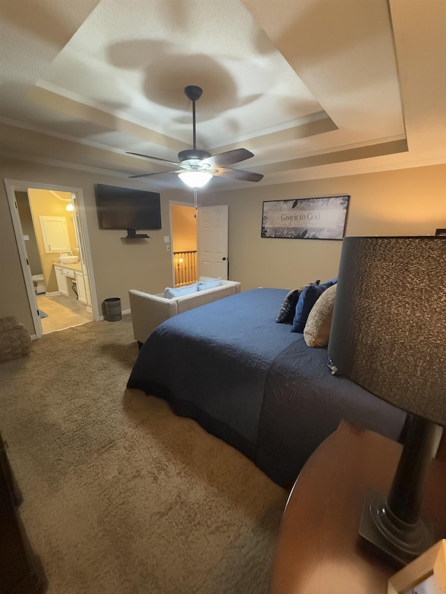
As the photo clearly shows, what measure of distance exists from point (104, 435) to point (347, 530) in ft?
6.02

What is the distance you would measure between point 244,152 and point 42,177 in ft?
10.0

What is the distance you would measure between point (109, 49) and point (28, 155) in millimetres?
2149

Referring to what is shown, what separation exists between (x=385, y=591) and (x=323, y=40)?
2297 mm

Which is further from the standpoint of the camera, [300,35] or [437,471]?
[300,35]

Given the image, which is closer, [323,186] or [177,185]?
[323,186]

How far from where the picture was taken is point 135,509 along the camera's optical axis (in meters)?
1.41

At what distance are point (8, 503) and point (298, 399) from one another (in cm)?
138

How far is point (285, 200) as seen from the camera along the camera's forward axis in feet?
14.2

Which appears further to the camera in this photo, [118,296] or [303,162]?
[118,296]

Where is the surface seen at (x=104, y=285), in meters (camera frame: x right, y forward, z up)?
(-2.10, 4.31, 0.20)

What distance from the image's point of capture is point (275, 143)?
2986 millimetres

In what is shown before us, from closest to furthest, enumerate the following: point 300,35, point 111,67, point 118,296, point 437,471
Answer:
point 437,471 < point 300,35 < point 111,67 < point 118,296

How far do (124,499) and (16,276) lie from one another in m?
3.27

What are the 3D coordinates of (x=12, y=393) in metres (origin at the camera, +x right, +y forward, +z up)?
(-2.05, 2.37, -0.94)

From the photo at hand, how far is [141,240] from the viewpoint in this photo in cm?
474

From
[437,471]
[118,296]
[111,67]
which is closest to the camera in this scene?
[437,471]

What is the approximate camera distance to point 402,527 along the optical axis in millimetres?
637

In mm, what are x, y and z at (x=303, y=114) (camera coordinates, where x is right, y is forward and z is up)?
(864, 2607, 1960)

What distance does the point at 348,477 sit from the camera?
79cm

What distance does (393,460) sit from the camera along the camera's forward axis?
2.78ft

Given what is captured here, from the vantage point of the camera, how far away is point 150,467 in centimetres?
166

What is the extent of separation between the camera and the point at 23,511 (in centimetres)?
139
